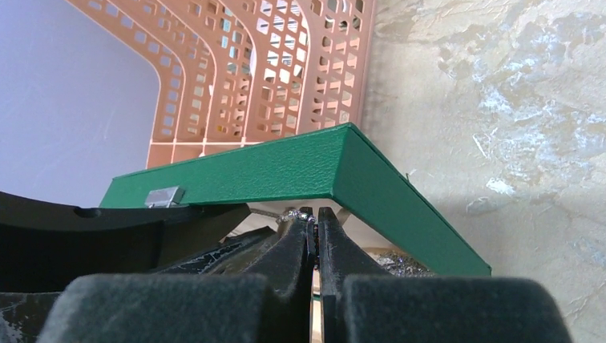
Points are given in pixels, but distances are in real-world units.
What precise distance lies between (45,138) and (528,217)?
0.64 metres

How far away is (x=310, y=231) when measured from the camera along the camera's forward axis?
0.370 feet

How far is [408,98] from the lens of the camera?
0.34 metres

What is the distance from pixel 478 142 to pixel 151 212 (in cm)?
25.5

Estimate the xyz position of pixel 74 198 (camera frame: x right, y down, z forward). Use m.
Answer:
(-0.370, 0.044, 0.577)

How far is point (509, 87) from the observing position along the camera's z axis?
275 mm

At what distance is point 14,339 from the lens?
3.36 inches

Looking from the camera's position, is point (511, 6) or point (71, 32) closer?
point (511, 6)

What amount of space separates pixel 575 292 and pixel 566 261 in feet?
0.07

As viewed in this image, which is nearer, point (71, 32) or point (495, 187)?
point (495, 187)

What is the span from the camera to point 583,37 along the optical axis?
0.803 feet

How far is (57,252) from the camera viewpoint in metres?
0.13

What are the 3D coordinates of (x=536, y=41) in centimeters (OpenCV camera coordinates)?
(18.5, -10.3, 26.6)

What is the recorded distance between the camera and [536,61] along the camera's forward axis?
0.866ft

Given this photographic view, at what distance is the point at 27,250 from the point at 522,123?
308mm

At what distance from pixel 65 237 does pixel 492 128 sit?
0.29 m

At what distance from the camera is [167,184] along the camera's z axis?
196 mm

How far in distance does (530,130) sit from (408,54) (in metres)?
0.14

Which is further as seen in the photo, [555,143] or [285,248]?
[555,143]

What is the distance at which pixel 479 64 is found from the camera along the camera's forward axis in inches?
11.62

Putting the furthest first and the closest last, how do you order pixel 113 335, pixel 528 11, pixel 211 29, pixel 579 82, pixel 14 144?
pixel 14 144 → pixel 211 29 → pixel 528 11 → pixel 579 82 → pixel 113 335

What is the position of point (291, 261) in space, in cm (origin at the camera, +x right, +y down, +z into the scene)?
(-0.3, 2.2, 8.6)

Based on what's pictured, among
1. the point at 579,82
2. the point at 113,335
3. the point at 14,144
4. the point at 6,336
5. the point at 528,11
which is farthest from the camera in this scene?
the point at 14,144
